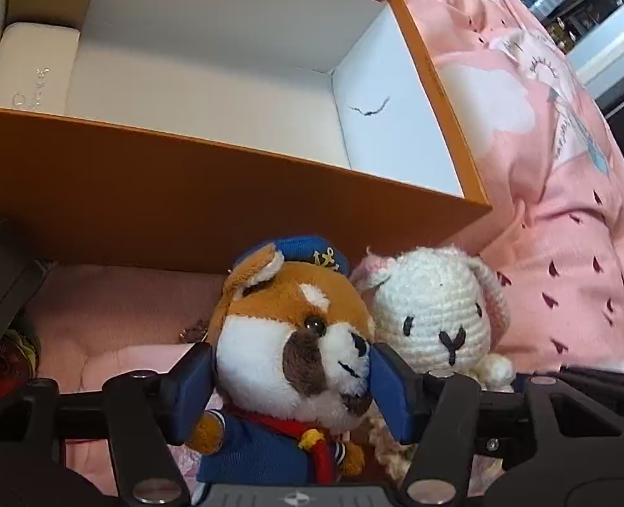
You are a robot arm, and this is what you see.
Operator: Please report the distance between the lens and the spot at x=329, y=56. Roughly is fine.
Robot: Approximately 40 cm.
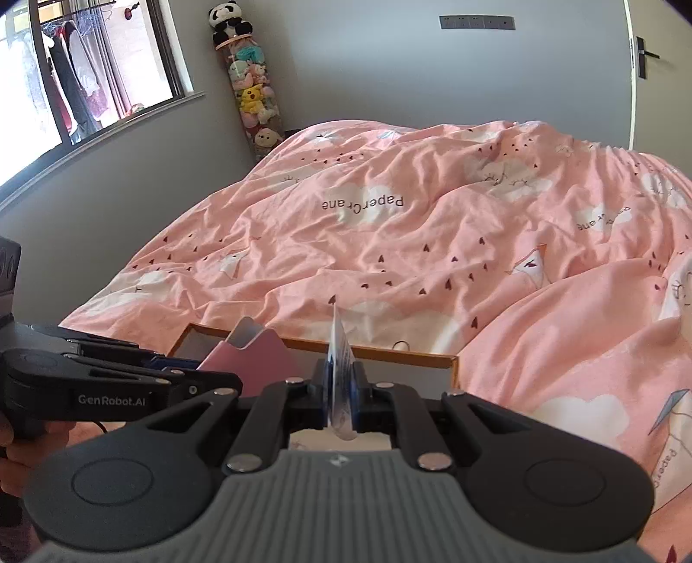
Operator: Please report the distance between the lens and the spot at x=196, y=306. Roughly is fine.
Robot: Approximately 50 cm.
